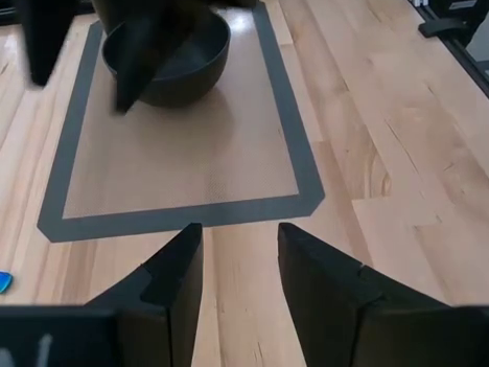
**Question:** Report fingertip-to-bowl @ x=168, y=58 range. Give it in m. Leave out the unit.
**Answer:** 0.140

